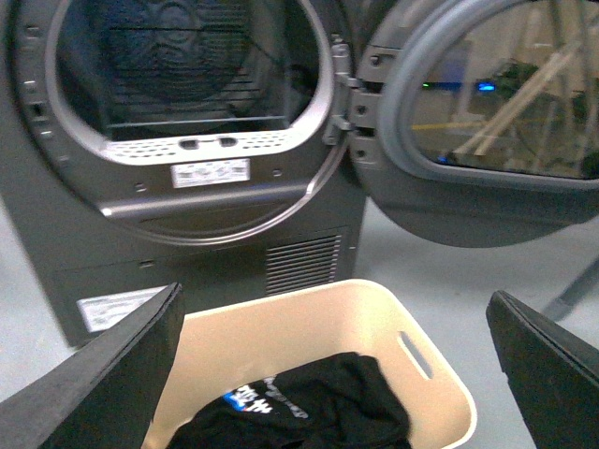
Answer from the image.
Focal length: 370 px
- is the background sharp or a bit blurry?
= a bit blurry
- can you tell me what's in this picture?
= a gripper's two dark jaws are over a beige basket with black fabric in it, in front of a grey front-loading machine with its round door open.
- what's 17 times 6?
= 102
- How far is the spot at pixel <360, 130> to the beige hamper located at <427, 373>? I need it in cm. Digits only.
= 35.3
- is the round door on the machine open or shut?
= open
